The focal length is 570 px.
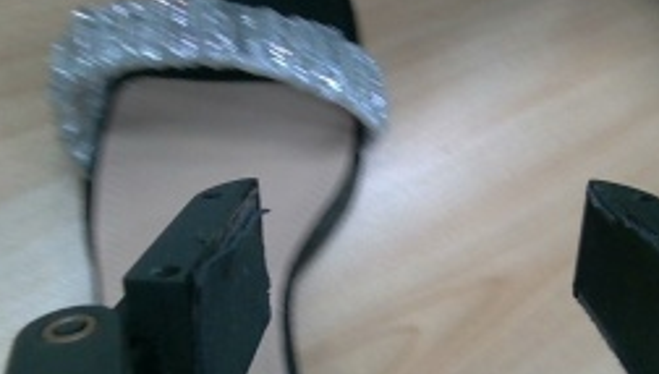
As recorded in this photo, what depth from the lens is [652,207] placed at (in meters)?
0.09

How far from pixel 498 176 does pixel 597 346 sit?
0.08 meters

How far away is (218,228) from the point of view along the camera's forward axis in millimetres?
88

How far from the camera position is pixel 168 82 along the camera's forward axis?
19.1 centimetres

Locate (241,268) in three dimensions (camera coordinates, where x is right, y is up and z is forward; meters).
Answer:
(-0.014, -0.013, 0.093)

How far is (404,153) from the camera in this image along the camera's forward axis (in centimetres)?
21.9

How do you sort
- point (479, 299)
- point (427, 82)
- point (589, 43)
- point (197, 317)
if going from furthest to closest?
point (589, 43) → point (427, 82) → point (479, 299) → point (197, 317)

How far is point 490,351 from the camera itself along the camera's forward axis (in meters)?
0.20

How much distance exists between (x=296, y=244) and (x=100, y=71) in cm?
7.4

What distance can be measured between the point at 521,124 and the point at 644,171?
2.55 inches

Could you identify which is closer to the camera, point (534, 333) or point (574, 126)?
point (534, 333)

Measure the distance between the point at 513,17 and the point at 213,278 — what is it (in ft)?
0.74

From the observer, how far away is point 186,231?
0.09m

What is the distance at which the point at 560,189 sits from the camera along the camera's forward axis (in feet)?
0.76

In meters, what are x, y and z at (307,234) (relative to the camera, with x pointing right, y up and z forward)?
(-0.007, -0.015, 0.184)

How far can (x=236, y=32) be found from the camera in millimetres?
169

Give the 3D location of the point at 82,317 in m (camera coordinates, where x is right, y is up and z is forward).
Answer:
(-0.032, -0.017, 0.077)

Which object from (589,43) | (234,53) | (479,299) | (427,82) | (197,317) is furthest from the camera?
(589,43)

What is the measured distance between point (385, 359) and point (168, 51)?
11.6 cm

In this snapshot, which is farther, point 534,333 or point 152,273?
point 534,333

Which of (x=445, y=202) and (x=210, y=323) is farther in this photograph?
(x=445, y=202)

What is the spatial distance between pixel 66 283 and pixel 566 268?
17.7 centimetres

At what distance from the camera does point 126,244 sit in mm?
170
